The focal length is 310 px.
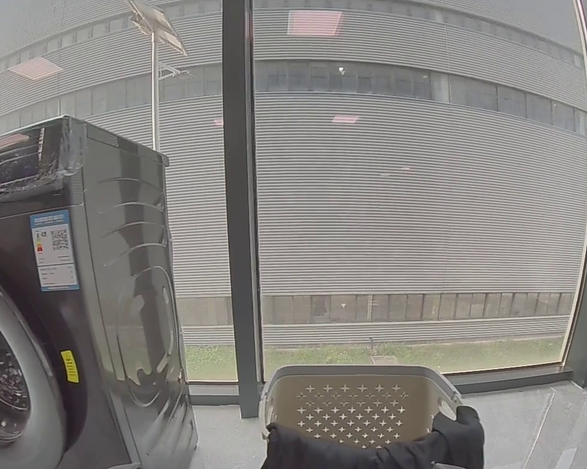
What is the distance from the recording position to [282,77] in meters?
1.00

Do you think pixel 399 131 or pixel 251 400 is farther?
pixel 399 131

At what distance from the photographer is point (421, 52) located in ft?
3.28

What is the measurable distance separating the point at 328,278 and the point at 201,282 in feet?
1.43

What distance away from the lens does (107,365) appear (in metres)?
0.39

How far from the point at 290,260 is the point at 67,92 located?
1.01 meters

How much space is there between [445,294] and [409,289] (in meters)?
0.15

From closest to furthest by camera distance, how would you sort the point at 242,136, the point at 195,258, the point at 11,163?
the point at 11,163 < the point at 242,136 < the point at 195,258

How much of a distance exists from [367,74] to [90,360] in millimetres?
1086

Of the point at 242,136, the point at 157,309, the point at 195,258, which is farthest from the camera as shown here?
the point at 195,258

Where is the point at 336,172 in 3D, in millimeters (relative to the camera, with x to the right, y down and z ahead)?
(139, -202, 1032)

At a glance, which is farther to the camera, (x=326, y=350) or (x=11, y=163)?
(x=326, y=350)

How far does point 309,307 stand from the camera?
3.501 ft

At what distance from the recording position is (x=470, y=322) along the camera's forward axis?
110.4 cm

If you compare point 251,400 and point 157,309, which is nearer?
point 157,309

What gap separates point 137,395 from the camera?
0.47 meters

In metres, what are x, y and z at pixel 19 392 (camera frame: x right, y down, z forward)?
(-0.576, 0.294, 0.453)

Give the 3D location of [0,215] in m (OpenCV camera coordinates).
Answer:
(-0.415, -0.052, 0.349)

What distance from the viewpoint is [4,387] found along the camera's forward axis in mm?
456

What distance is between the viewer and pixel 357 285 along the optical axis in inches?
42.02

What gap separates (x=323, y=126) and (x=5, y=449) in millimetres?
1196

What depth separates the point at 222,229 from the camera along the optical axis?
3.325 ft

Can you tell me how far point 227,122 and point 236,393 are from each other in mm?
897
